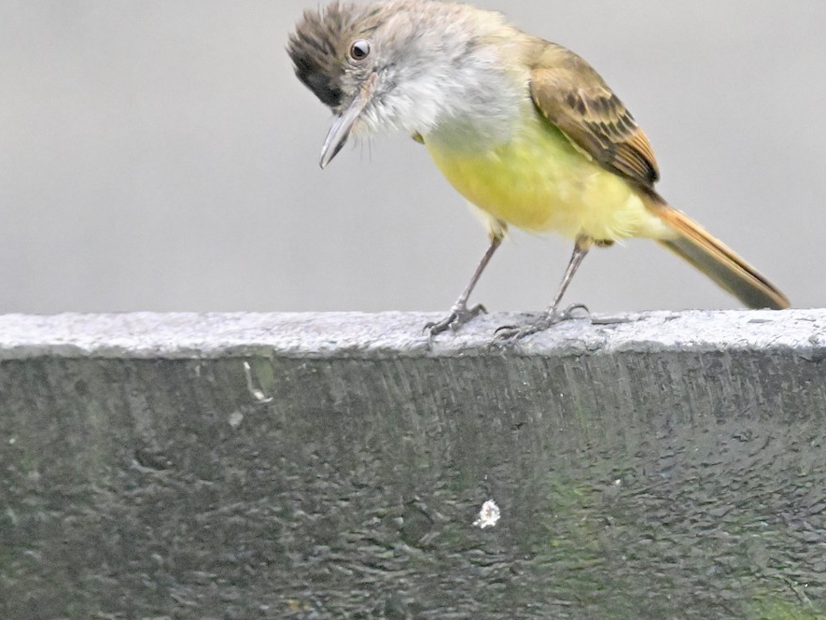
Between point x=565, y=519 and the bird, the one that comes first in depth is point x=565, y=519.
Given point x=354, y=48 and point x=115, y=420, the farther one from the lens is point x=354, y=48.
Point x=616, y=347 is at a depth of 401 millimetres.
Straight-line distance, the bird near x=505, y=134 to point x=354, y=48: 48 millimetres.
